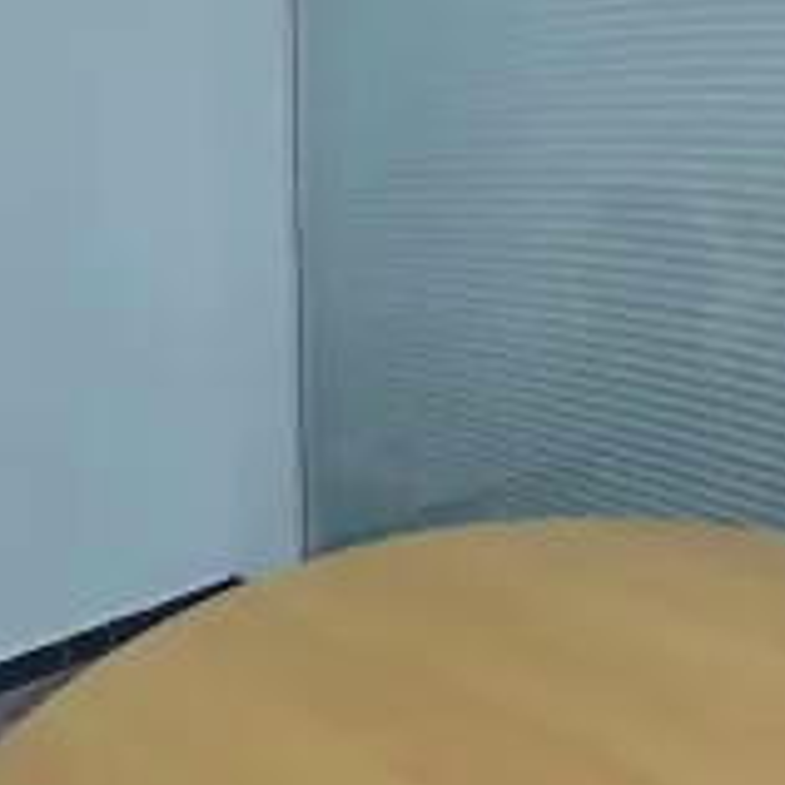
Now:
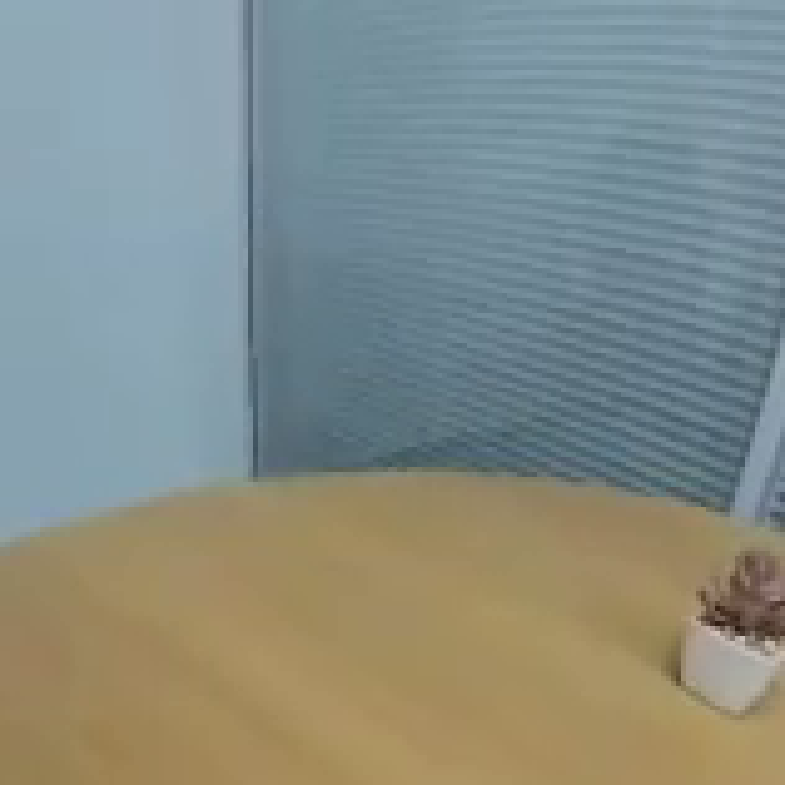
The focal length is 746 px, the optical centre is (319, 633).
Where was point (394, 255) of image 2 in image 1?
[452, 314]
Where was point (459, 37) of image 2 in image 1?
[511, 104]
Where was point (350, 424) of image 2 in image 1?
[409, 480]
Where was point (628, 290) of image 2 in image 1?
[694, 335]
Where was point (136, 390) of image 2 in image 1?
[188, 458]
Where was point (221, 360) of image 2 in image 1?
[268, 425]
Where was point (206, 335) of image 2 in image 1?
[254, 401]
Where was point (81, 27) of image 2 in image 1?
[128, 103]
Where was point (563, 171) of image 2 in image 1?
[624, 227]
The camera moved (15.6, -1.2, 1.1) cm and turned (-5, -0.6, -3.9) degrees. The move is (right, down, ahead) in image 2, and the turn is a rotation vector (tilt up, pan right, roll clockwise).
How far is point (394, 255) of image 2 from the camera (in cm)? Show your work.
Same point in image 1: (452, 314)
Lens distortion: too large to triangulate
Estimated depth ≈ 114.1 cm
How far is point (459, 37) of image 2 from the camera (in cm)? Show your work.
Same point in image 1: (511, 104)
Lens distortion: too large to triangulate
Estimated depth ≈ 87.6 cm
